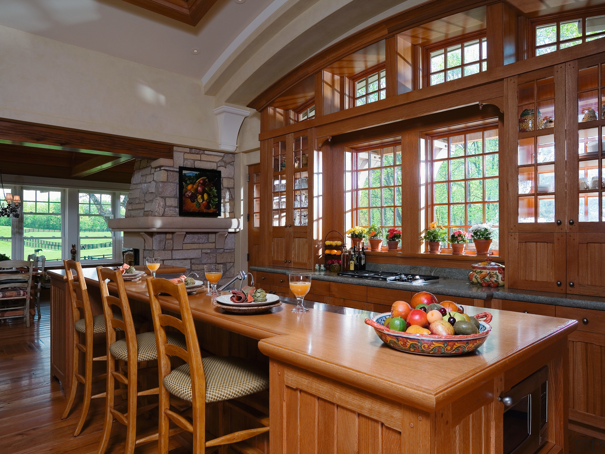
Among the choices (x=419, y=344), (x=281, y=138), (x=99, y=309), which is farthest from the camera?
(x=281, y=138)

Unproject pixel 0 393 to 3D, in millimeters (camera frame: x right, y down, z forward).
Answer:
(-2407, 1324, 3135)

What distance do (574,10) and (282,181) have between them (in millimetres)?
3123

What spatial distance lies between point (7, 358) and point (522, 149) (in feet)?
16.7

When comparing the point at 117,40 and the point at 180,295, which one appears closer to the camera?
the point at 180,295

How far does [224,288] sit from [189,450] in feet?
3.40

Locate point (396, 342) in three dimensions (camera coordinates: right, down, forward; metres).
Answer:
(0.26, 0.32, 1.13)

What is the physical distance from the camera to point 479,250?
3508 mm

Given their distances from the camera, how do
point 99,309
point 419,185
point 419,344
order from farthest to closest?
point 419,185
point 99,309
point 419,344

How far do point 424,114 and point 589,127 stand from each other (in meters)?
1.27

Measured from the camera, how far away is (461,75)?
3.74 meters

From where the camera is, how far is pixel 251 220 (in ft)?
18.8

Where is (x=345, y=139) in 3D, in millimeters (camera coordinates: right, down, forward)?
(482, -990, 4574)

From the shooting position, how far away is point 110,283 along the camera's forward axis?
8.83 ft

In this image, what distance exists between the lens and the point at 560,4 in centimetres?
306

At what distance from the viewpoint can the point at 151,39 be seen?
4506 mm

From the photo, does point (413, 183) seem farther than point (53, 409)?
Yes

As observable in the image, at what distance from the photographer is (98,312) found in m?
3.24

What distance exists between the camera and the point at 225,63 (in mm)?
4865

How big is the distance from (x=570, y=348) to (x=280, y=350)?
2.21m

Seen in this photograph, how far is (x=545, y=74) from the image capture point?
289 centimetres

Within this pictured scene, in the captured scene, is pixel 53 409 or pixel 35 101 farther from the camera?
pixel 35 101

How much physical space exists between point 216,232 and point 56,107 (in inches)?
95.8
